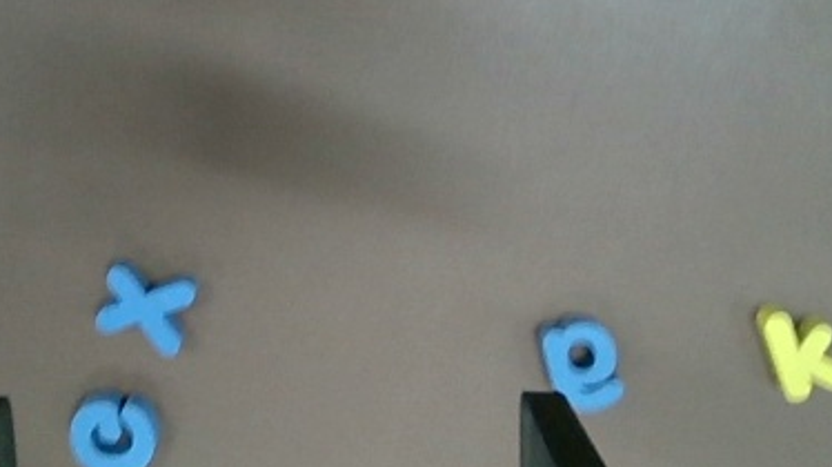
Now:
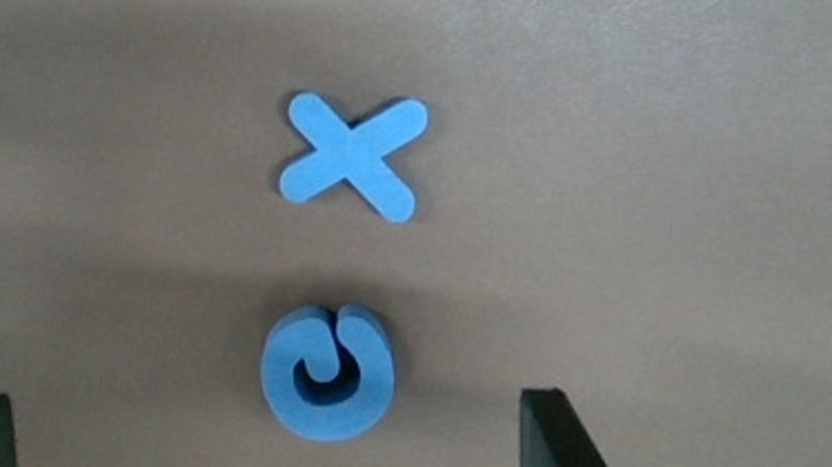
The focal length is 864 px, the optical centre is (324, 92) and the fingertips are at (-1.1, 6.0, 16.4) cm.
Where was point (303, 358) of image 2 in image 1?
[98, 424]
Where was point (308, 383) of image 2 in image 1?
[99, 441]
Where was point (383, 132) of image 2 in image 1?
[165, 298]
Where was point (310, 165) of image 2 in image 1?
[115, 310]
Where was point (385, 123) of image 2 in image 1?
[168, 293]
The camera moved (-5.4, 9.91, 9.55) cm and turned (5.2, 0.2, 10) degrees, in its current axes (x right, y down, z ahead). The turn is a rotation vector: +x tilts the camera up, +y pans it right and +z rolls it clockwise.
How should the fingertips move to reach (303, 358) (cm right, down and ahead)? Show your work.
Same point in image 1: (98, 424)
Lens distortion: small
With the camera's turn undone = (98, 424) rotated by (-5.2, -0.2, -10) degrees = (156, 554)
Shift in y = 554 - 358 = 196 px
Pixels from centre = 554 - 92 = 462 px
Depth = (focal length · move down - pixels from centre · move ahead) / shift = (864 · 9.91 - 462 · 9.55) / 196 = (8562.24 - 4412.1) / 196 = 4150.14 / 196 = 21.2 cm
Right of the camera = (x - centre x) · depth / focal length = (303 - 324) · 21.2 / 864 = -0.5 cm
Down from the camera = (y - centre y) · depth / focal length = (358 - 92) · 21.2 / 864 = 6.5 cm
Offset = (right, down, depth) - fingertips = (-0.5, 6.5, 21.2) - (-1.1, 6.0, 16.4) = (0.6, 0.5, 4.8) cm
Would closing now pinch that exact spot? no
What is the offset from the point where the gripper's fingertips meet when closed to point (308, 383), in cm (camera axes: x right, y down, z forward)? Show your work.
Same point in image 1: (99, 441)
Lens distortion: small
With the camera's turn undone = (99, 441) rotated by (-5.2, -0.2, -10) degrees = (160, 572)
Shift in y = 572 - 383 = 189 px
Pixels from centre = 572 - 92 = 480 px
Depth = (focal length · move down - pixels from centre · move ahead) / shift = (864 · 9.91 - 480 · 9.55) / 189 = (8562.24 - 4584) / 189 = 3978.24 / 189 = 21.0 cm
Right of the camera = (x - centre x) · depth / focal length = (308 - 324) · 21.0 / 864 = -0.4 cm
Down from the camera = (y - centre y) · depth / focal length = (383 - 92) · 21.0 / 864 = 7.1 cm
Offset = (right, down, depth) - fingertips = (-0.4, 7.1, 21.0) - (-1.1, 6.0, 16.4) = (0.7, 1.1, 4.6) cm
Would closing now pinch that exact spot? no
